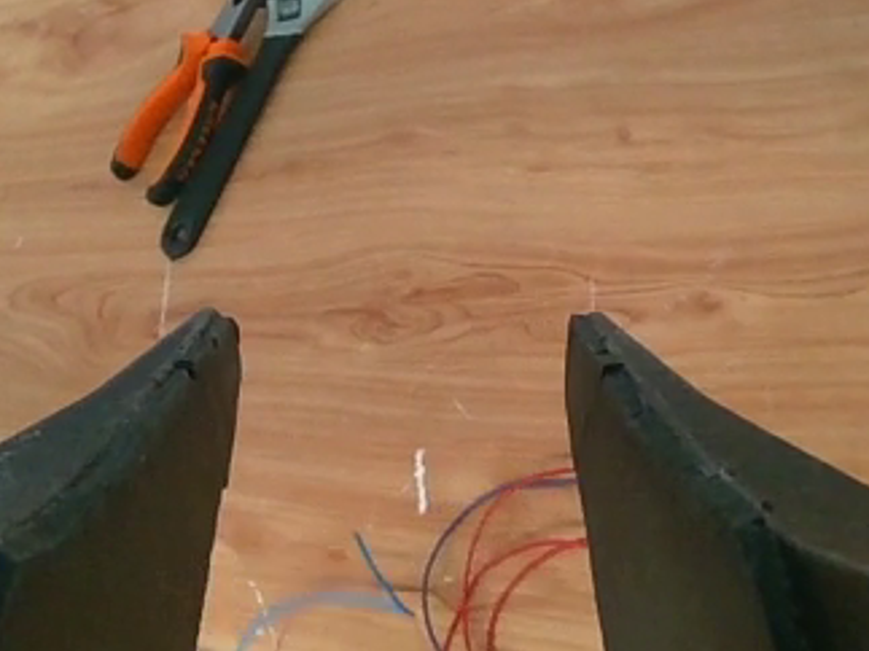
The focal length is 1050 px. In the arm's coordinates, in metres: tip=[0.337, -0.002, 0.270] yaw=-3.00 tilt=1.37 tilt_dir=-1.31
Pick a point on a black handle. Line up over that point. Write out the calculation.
Black handle: at (203, 192)
Where the gripper would land: (775, 560)
Error right in the image ≈ -0.261 m
Error up in the image ≈ 0.201 m
Image right, in the arm's axes = (cos(yaw), sin(yaw)) = (cos(-3.00), sin(-3.00)) = (-0.990, -0.141)
Image up, in the arm's axes = (-sin(yaw), cos(yaw)) = (0.141, -0.990)
Move = error right × image right + error up × image up = -0.261 × (-0.990, -0.141) + 0.201 × (0.141, -0.990) = (0.287, -0.162) m
Goal = tip + move = (0.337, -0.002) + (0.287, -0.162) = (0.624, -0.164) m
Length of the move = √(0.287² + (-0.162)²) = 0.330 m
Lined up to begin with (within 0.02 m)? 0.330 ≥ 0.02, so no
